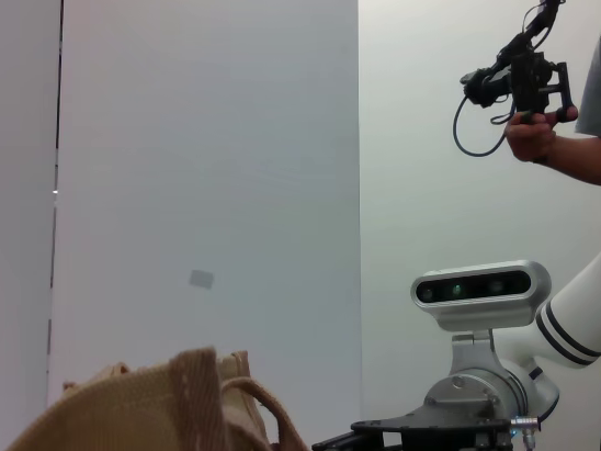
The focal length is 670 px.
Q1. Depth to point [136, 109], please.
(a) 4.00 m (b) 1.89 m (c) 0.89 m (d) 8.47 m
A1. c

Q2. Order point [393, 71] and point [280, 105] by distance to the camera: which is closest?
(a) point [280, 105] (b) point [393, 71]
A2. a

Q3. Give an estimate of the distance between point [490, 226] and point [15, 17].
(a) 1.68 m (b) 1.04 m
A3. a

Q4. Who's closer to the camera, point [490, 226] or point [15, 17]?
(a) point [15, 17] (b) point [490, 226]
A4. a

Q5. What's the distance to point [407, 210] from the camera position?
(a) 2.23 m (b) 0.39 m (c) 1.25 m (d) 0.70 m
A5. a

